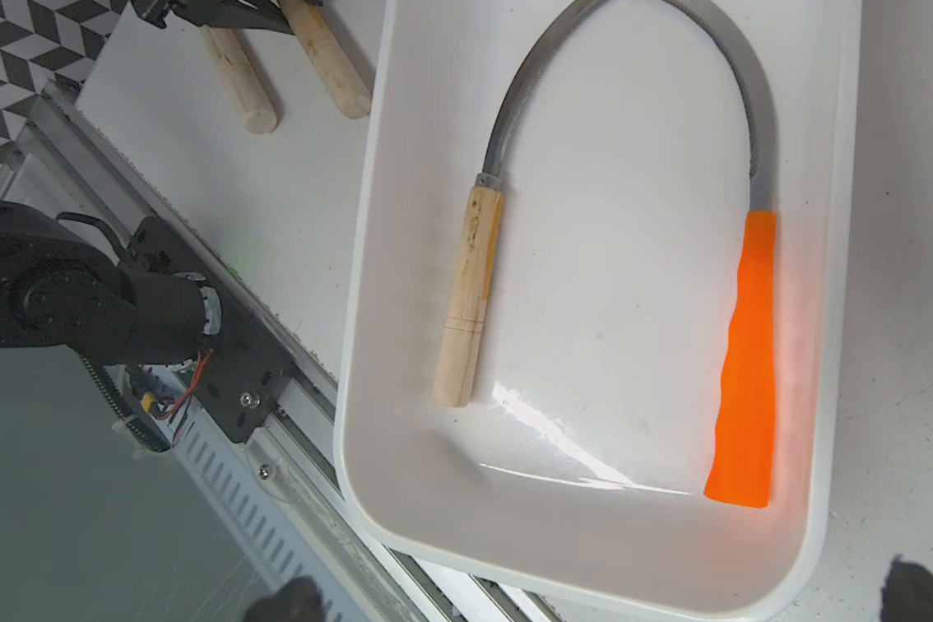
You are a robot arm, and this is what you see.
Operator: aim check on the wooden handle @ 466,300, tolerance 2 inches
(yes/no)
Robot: no
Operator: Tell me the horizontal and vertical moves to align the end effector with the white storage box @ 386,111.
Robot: 3.8 inches to the left / 1.1 inches up
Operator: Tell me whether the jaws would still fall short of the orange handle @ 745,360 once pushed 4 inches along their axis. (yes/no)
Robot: yes
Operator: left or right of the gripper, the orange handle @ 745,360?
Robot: right
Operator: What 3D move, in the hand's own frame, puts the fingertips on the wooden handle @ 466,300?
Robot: 2.1 inches to the left / 2.7 inches down / 8.9 inches forward
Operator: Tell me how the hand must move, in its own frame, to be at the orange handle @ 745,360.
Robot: 3.8 inches to the right / 2.9 inches down / 7.0 inches forward
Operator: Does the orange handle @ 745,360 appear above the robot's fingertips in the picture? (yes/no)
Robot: yes
